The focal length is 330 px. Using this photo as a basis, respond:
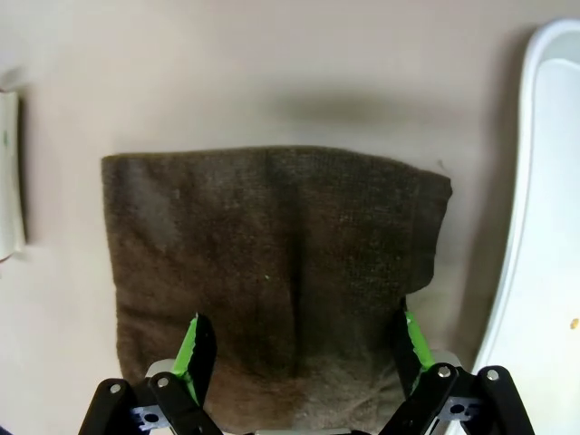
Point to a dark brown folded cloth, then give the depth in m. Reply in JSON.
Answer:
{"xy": [271, 245], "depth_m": 0.139}

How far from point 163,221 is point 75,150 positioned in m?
0.076

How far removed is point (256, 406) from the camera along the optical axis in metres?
0.150

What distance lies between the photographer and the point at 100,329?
18.8 cm

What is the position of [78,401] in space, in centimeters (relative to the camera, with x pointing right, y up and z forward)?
(-18.4, -15.5, 21.6)

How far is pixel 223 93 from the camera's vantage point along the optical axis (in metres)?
0.144

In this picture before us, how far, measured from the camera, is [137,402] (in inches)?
3.33

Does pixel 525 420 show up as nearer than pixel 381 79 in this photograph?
Yes

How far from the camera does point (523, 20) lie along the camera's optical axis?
0.114 meters

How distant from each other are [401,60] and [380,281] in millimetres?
97

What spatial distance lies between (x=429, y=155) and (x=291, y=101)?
0.066m

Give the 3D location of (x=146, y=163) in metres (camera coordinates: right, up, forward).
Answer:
(-0.070, 0.029, 0.149)

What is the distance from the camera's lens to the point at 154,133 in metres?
0.153

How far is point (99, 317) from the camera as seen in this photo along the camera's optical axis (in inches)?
7.30

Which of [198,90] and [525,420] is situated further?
[198,90]

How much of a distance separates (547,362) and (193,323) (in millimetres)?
208

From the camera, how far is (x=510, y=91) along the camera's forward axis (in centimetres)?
12.5
